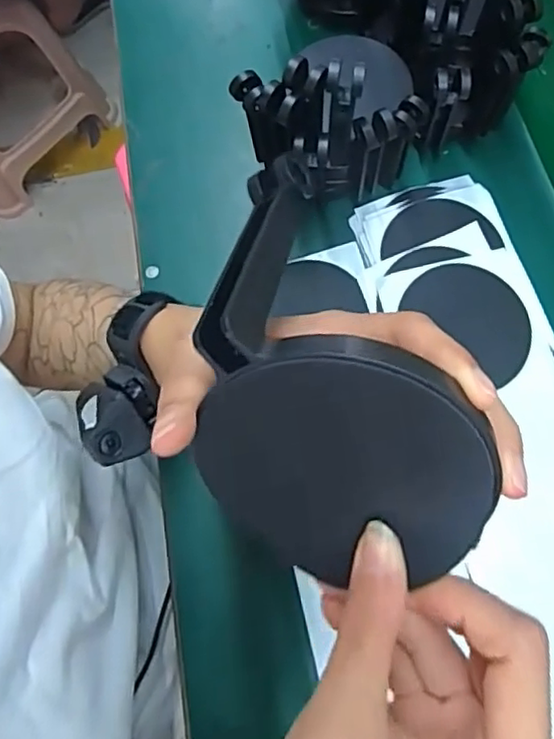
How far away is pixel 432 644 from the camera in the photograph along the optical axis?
0.790 ft

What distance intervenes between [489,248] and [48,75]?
4.339 feet

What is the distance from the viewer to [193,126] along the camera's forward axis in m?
0.512

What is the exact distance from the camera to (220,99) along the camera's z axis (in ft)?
1.697

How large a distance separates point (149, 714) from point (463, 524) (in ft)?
1.164

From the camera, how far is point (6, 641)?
0.933 ft

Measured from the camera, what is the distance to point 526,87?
539 millimetres

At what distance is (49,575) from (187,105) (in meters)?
0.387

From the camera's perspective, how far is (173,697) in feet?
1.733

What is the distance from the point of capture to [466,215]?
466 millimetres

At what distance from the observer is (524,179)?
0.485 m

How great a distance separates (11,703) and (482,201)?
0.412 m

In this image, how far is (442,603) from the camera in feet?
0.715

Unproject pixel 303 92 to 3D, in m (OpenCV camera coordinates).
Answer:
(0.016, -0.171, 0.344)

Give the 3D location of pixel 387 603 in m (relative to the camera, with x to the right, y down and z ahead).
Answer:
(0.036, 0.068, 0.221)

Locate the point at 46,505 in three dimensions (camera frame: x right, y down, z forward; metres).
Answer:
(-0.106, 0.055, 0.320)
